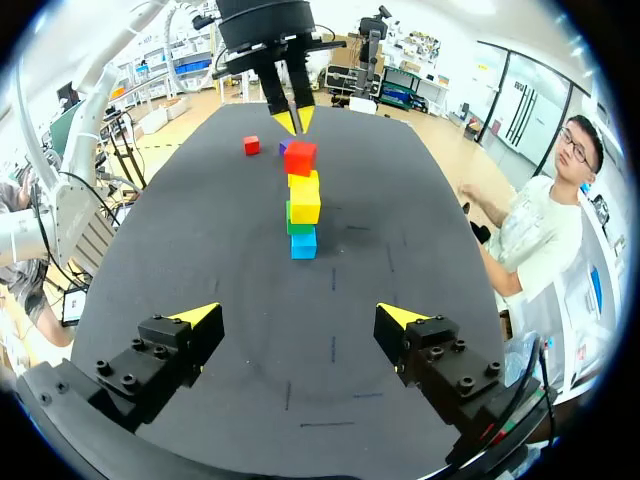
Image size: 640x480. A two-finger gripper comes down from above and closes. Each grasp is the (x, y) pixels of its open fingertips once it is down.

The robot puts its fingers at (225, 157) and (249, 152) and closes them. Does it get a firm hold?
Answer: No

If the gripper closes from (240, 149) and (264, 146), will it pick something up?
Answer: Yes

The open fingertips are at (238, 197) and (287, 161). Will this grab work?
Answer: No

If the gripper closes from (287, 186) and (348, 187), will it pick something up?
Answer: No

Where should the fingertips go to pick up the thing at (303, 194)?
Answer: [[268, 180], [334, 176]]

